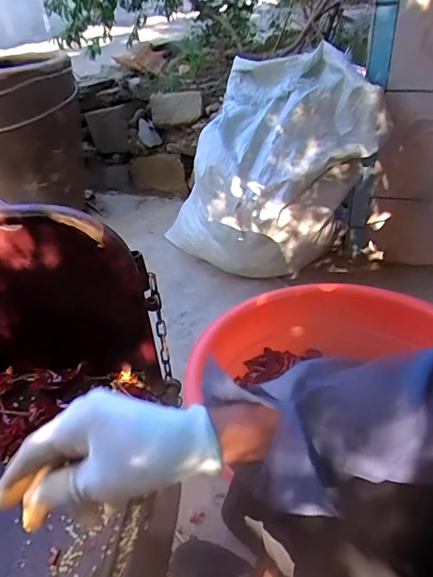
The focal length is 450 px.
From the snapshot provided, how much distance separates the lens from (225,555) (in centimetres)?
69.7

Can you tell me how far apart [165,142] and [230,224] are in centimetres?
82.7

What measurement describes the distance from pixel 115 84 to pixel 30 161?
0.57 m

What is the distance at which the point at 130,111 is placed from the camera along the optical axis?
1934mm

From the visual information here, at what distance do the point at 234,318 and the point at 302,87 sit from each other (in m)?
0.66

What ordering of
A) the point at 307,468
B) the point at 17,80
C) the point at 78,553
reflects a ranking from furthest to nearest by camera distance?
1. the point at 17,80
2. the point at 78,553
3. the point at 307,468

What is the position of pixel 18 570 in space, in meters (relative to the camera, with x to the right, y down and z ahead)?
(-0.163, 0.232, 0.369)

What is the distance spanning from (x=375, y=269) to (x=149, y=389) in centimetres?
113.5

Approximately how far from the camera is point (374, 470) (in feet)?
1.06

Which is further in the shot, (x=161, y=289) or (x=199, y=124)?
(x=199, y=124)

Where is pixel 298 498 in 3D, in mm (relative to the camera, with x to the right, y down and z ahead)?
(55, 141, 304)

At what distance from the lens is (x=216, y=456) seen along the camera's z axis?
0.30 m

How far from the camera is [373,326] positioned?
3.340 ft

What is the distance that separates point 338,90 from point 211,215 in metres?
0.47

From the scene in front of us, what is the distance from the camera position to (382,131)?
1162 mm

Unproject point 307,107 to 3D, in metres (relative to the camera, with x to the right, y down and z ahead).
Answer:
(0.232, -0.462, 1.168)

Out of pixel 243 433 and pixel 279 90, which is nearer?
pixel 243 433

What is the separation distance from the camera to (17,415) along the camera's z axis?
0.49 m

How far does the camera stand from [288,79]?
3.976 ft

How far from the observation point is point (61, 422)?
0.999ft

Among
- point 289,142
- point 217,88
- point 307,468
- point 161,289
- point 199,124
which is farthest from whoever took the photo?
point 217,88

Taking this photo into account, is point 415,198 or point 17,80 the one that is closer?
point 415,198

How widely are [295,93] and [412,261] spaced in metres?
0.64
